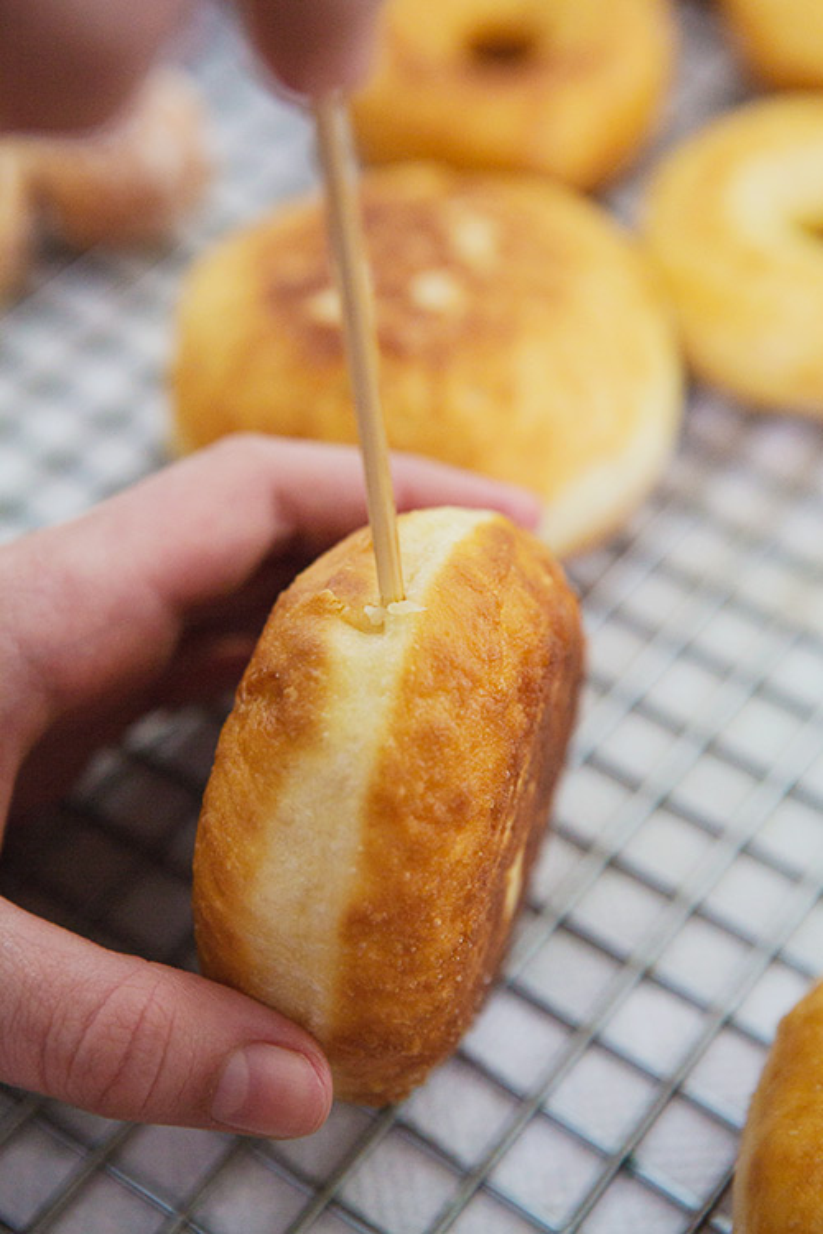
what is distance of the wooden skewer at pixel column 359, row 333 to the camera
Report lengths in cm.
22.6cm
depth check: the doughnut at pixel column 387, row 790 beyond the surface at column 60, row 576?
no
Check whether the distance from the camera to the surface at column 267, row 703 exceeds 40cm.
no
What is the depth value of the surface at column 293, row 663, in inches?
9.3in
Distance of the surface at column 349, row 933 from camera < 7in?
no
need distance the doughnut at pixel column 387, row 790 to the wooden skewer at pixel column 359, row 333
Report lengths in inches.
2.3in
